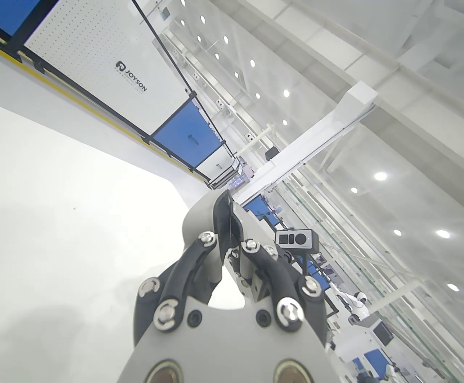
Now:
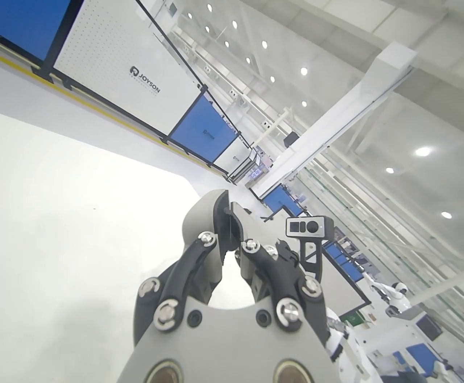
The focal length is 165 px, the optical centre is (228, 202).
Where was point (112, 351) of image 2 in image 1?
[87, 364]
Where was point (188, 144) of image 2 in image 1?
[172, 146]
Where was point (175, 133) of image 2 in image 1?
[159, 134]
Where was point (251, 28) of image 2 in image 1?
[241, 45]
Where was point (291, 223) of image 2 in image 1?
[280, 235]
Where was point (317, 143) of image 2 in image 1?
[294, 160]
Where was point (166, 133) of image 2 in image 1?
[149, 133]
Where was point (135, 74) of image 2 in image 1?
[121, 69]
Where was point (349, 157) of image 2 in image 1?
[322, 175]
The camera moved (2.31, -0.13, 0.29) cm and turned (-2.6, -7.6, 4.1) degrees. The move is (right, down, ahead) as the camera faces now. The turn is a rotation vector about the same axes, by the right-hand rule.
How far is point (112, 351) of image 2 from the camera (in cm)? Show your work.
Match in image 1: (87, 364)
Lens distortion: too large to triangulate
Depth ≈ 19.6 cm
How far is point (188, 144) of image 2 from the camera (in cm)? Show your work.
Match in image 1: (172, 146)
Lens distortion: small
Corrected for the turn = (172, 146) rotated by (2.6, 7.6, -4.1) degrees = (191, 143)
Parallax in x = 191 - 188 = 3 px, too small to triangulate
Depth ≈ 294.7 cm
